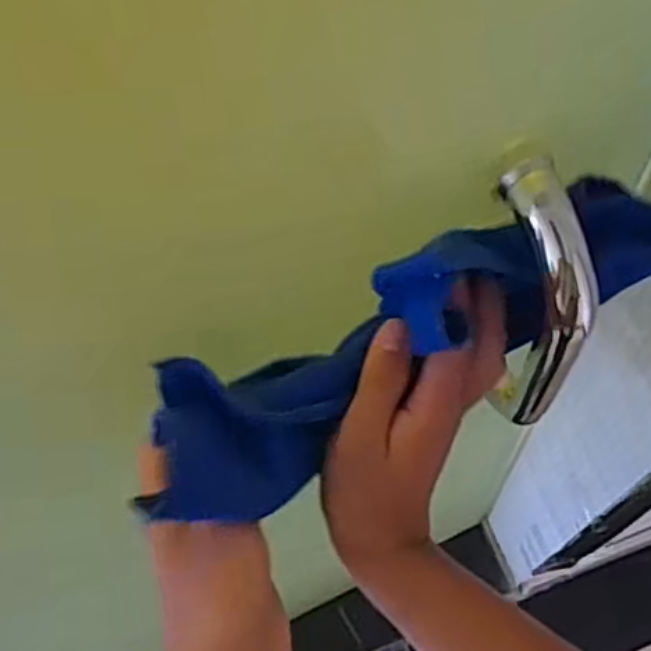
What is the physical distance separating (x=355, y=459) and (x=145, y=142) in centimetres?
34.0

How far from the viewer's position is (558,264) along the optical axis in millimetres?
371

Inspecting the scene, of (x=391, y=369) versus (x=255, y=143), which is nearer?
(x=391, y=369)

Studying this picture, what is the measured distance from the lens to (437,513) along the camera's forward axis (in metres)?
1.363

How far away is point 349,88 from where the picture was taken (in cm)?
66.8

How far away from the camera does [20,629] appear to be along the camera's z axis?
3.626ft

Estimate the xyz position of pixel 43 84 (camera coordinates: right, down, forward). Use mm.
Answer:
(-191, -165, 622)

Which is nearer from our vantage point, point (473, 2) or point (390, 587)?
point (390, 587)

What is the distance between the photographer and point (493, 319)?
0.421 m

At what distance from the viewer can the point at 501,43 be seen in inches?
25.21

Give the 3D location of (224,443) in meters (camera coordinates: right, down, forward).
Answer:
(-0.044, 0.052, 0.394)

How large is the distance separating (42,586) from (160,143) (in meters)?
0.662

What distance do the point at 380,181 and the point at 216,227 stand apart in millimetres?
131

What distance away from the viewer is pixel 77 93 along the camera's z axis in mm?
634

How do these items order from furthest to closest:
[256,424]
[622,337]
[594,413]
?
[594,413] → [622,337] → [256,424]

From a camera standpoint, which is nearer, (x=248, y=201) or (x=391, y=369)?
(x=391, y=369)

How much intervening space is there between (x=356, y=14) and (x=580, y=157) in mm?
199

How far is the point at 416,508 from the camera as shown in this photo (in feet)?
1.398

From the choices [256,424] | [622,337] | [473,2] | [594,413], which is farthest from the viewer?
[594,413]

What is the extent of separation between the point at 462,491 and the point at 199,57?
87.7 centimetres

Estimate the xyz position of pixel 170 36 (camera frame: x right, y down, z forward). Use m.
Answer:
(-0.111, -0.209, 0.647)

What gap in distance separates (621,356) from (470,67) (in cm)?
24.5

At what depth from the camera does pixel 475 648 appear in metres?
0.399
